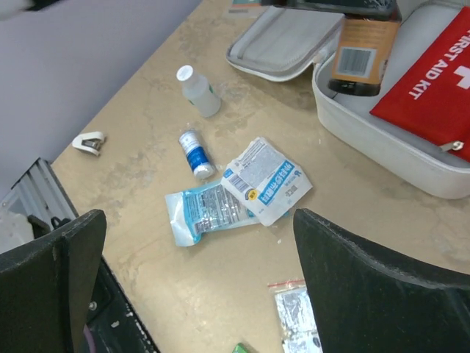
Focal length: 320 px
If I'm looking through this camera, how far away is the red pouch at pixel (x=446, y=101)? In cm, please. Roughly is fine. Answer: 38 cm or so.
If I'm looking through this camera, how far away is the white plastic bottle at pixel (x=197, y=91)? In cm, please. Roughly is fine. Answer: 50 cm or so.
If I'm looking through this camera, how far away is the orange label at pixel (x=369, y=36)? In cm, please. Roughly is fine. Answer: 26 cm or so.
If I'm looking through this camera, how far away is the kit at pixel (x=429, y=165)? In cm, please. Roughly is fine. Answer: 33 cm or so.
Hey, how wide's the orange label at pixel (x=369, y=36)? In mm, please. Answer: The orange label at pixel (x=369, y=36): about 41 mm.
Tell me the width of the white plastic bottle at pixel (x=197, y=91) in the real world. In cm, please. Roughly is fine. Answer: I'd put it at 4 cm.
